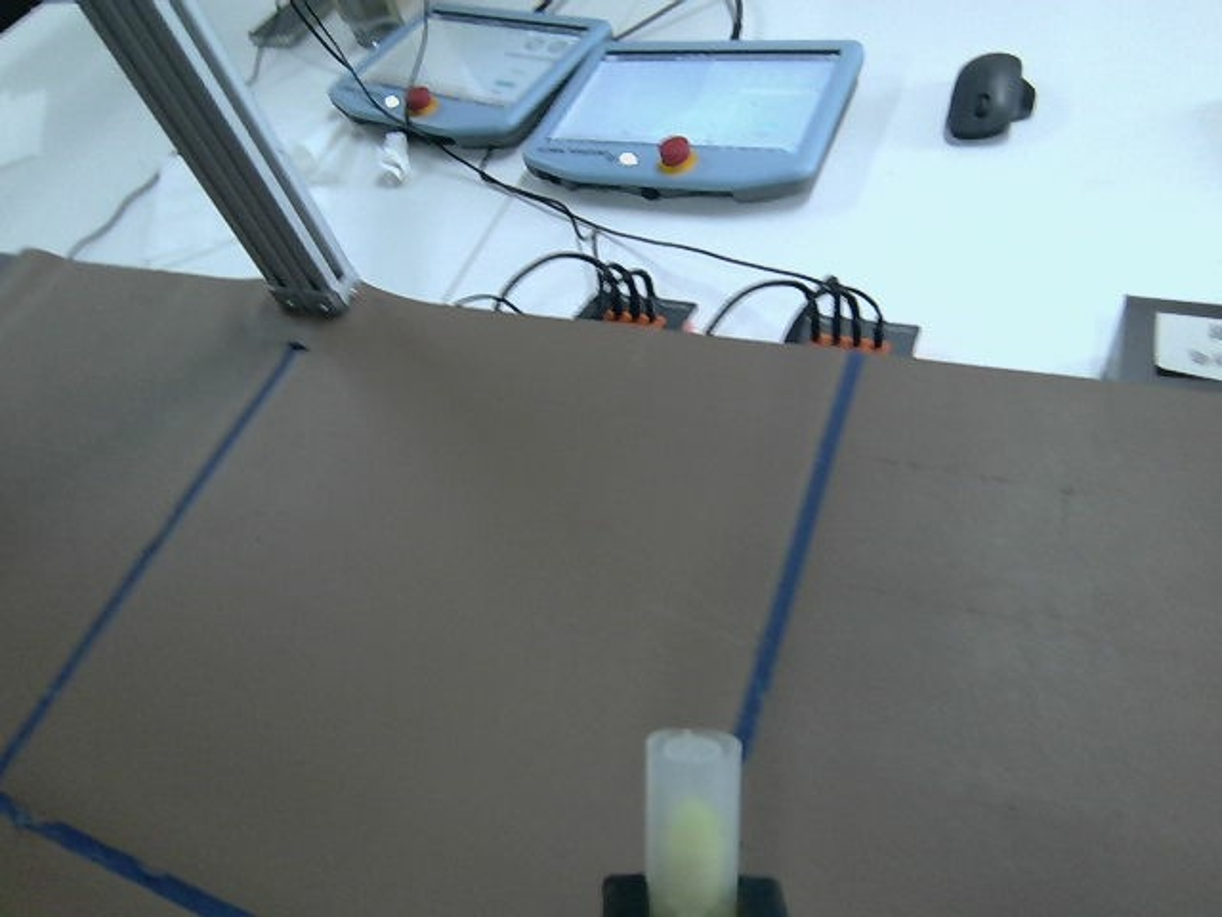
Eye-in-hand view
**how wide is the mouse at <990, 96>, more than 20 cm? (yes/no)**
no

